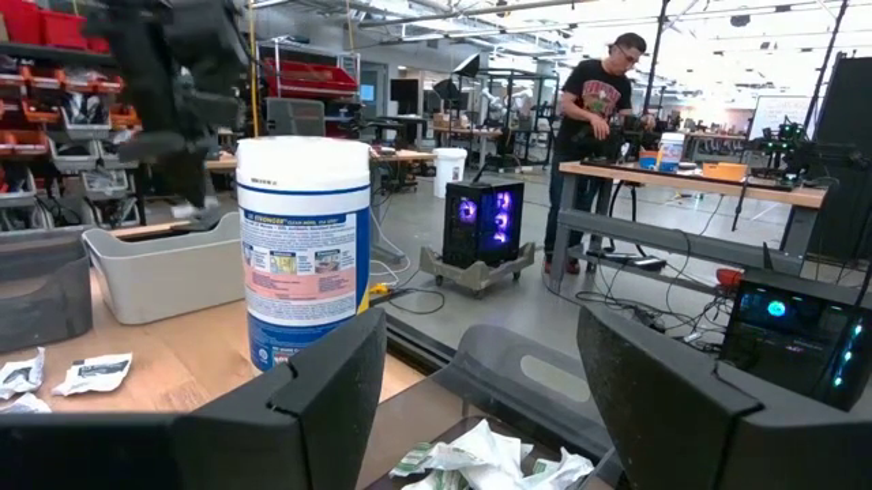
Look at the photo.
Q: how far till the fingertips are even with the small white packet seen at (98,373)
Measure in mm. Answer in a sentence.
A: Along where the gripper points, the separation between its tips and the small white packet seen at (98,373) is 238 millimetres.
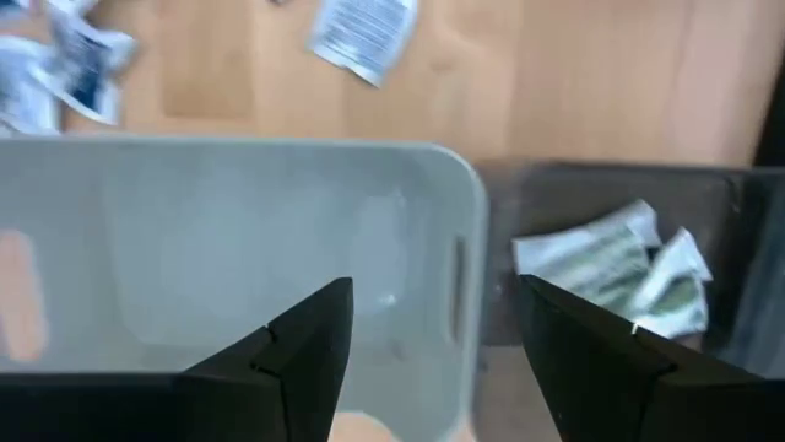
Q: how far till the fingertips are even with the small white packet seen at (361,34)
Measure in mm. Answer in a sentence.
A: Along where the gripper points, the separation between its tips and the small white packet seen at (361,34) is 129 millimetres.
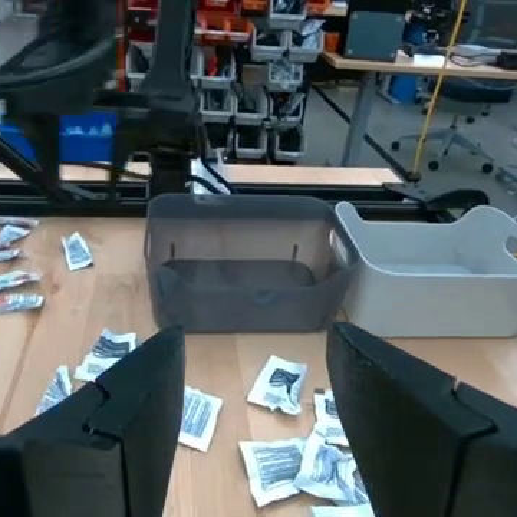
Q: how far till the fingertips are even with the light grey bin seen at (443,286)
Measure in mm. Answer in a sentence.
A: Along where the gripper points, the separation between its tips and the light grey bin seen at (443,286) is 288 millimetres.
